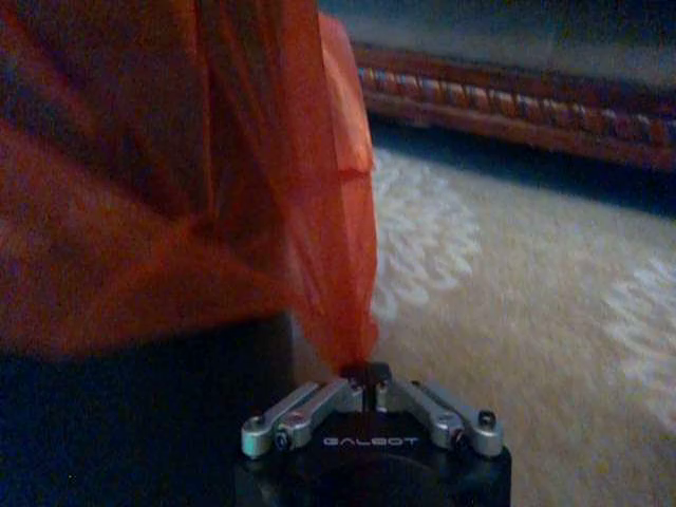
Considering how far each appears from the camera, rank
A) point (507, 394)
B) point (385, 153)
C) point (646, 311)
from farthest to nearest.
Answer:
1. point (385, 153)
2. point (646, 311)
3. point (507, 394)

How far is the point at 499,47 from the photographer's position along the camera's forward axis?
1.774 feet

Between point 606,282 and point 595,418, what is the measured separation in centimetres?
20.1

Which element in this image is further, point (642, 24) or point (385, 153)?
point (385, 153)

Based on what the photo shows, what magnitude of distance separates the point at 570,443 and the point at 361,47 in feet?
1.801

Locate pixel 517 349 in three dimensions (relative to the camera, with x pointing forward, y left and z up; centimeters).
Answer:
(36.6, -18.8, -7.1)

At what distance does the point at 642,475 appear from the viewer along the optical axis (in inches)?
10.89

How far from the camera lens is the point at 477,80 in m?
0.561

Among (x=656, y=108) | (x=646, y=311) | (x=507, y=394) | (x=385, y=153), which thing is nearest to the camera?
(x=507, y=394)

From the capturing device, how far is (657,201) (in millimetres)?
605

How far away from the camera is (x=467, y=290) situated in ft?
1.409

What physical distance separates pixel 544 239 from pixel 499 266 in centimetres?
10.9

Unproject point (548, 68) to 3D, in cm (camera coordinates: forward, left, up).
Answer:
(52.4, -31.9, 22.2)

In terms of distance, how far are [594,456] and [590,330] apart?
0.142 m

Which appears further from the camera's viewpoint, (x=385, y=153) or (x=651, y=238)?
(x=385, y=153)

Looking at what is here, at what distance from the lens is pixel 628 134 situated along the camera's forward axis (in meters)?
0.501

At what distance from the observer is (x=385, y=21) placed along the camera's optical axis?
59.4 centimetres

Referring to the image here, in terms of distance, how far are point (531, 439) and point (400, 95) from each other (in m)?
0.468

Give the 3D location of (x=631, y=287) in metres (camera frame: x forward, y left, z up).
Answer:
(0.444, -0.378, -0.027)

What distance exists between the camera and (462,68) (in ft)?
1.854

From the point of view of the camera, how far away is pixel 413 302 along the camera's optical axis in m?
0.411

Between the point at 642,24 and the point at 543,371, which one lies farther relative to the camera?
the point at 642,24

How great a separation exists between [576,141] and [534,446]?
0.400m
